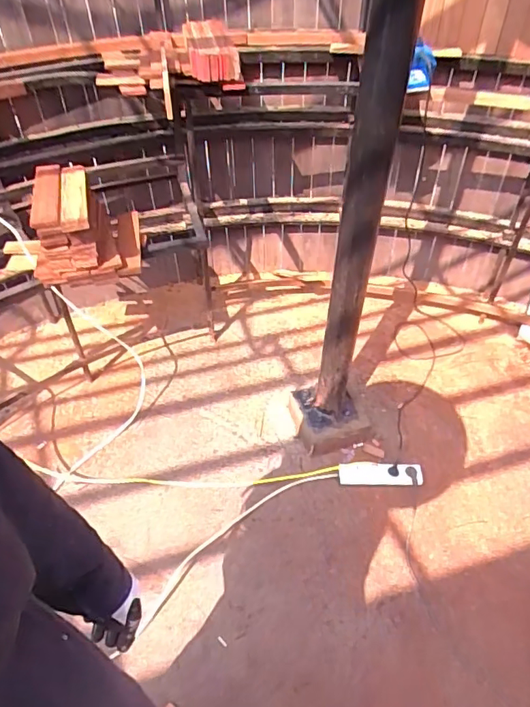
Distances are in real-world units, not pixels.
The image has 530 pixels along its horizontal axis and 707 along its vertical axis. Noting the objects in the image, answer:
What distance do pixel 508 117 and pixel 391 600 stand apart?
1562 millimetres

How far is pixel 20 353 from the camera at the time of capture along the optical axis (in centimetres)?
183.9

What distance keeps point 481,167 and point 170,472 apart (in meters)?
1.56

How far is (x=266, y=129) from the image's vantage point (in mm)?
1919

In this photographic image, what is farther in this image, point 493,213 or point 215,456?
point 493,213

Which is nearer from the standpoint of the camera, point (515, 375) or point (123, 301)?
point (515, 375)

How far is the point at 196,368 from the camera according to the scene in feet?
5.91

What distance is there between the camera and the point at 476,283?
2027 mm

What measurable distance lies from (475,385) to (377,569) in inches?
30.63

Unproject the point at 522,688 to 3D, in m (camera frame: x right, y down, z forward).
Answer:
(0.566, 0.734, 1.104)

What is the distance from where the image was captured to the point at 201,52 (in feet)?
4.61

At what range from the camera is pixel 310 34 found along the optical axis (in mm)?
1645

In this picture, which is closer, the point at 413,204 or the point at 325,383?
the point at 325,383

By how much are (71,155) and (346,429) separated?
1286 millimetres

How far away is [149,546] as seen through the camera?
53.73 inches

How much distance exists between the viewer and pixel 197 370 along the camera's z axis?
70.67 inches

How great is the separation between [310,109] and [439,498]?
137.0cm

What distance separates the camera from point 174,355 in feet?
6.05

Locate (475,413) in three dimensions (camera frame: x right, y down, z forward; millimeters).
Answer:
(704, 199, 1680)

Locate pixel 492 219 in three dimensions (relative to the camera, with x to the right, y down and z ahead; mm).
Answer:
(866, -510, 1919)

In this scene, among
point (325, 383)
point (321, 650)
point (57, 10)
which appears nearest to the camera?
point (321, 650)

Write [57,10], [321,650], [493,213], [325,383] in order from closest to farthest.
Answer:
[321,650]
[325,383]
[57,10]
[493,213]

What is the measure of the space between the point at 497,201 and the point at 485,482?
1.08 metres
